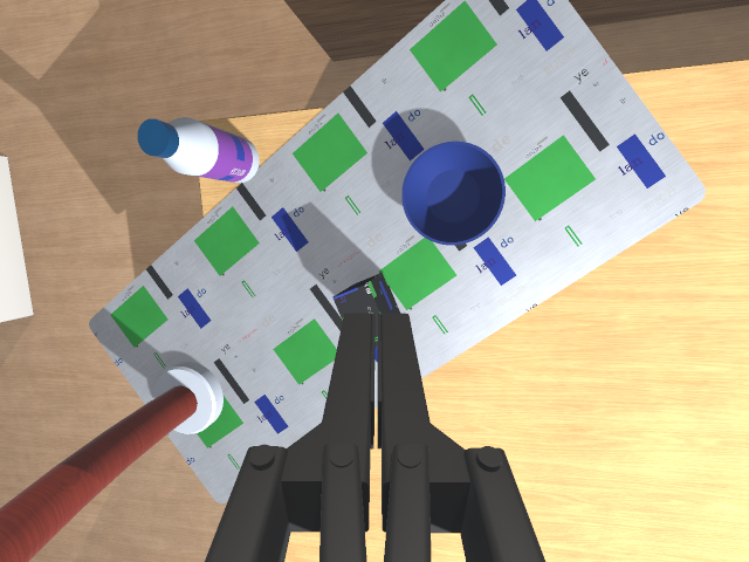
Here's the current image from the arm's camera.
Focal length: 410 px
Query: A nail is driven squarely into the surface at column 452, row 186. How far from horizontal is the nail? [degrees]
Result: 90
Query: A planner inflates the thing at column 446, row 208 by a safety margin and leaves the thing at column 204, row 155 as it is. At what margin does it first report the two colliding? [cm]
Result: 17
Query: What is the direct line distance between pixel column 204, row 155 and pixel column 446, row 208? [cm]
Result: 24
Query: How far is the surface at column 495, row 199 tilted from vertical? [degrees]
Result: 24
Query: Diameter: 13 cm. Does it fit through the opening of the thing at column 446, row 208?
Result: no
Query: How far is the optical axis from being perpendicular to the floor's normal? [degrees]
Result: 76
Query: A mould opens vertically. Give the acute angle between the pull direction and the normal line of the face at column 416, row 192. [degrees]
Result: 62
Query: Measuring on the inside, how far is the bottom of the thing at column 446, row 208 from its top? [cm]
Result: 4
